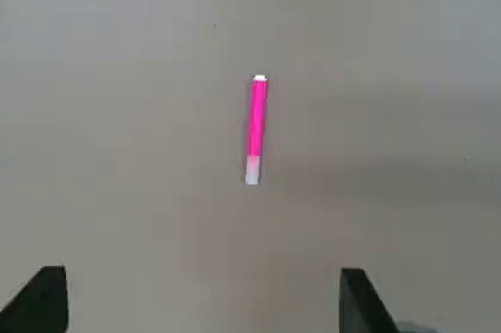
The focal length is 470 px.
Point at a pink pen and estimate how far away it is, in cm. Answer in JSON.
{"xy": [257, 120], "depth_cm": 56.2}
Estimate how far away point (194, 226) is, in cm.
59.4
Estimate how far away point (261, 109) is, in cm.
56.0
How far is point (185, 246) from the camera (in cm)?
59.9
